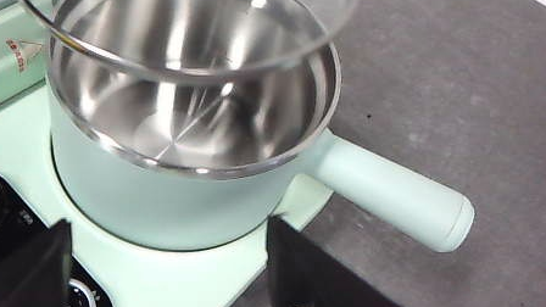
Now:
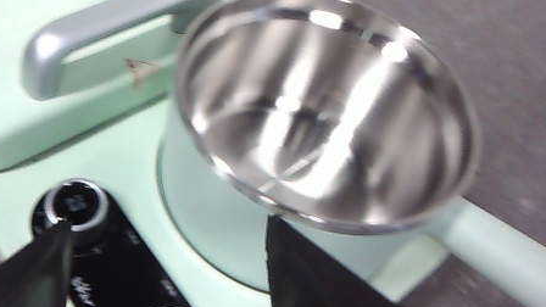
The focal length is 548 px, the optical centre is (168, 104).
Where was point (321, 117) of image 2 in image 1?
[205, 77]
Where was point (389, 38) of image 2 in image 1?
out of view
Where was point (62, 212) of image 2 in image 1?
out of view
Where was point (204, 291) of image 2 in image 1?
[102, 259]
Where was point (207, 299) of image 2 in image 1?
[106, 265]
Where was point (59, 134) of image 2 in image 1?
out of view
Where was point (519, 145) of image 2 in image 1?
[407, 86]
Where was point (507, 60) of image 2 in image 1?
[393, 8]
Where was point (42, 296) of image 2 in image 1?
on the gripper
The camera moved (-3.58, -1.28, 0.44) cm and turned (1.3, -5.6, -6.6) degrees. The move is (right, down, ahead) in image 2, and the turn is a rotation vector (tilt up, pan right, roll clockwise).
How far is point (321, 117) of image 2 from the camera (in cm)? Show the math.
In image 1: (205, 77)
Lens distortion: small
With the camera's turn undone = (205, 77) rotated by (-1.3, 5.6, 6.6) degrees = (261, 97)
Disparity in x = 261 - 321 = -60 px
Pixels from centre = 261 - 168 = 93 px
Depth = (focal length * move right - pixels from centre * move ahead) / disparity = (548 * (-3.58) - 93 * 0.44) / (-60) = (-1961.84 - 40.92) / (-60) = -2002.76 / (-60) = 33.4 cm
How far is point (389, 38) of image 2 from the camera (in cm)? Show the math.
In image 1: out of view, so can't triangulate
Depth ~ 30.9 cm
